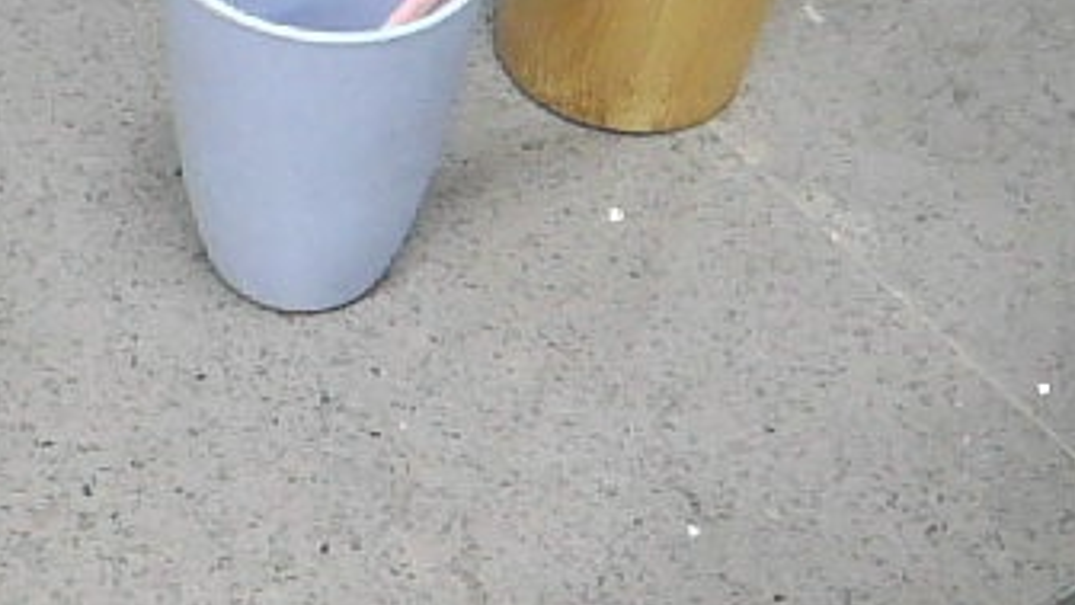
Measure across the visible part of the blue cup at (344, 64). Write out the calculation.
Real size ≈ 7.1 cm
Opposite edges: (170, 79), (466, 54)
Size in pixels = √((466 − 170)² + (79 − 54)²) = 297 px
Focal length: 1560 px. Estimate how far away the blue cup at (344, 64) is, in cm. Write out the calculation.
Depth = focal length × real size ÷ size in pixels = 1560 × 7.1 ÷ 297 = 37.3 cm
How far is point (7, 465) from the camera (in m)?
0.401
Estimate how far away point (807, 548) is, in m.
0.406
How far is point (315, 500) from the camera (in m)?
0.402
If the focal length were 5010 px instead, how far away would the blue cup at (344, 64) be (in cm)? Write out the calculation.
Depth = focal length × real size ÷ size in pixels = 5010 × 7.1 ÷ 297 = 119.8 cm
